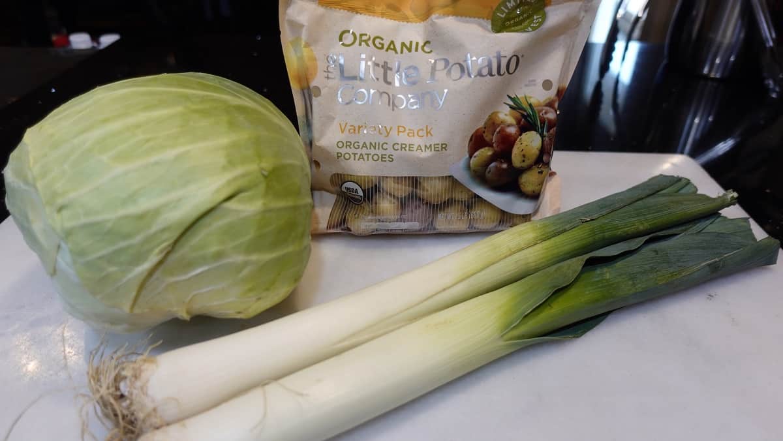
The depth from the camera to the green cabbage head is 36cm.
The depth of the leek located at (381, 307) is 42cm.
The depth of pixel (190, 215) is 36cm.
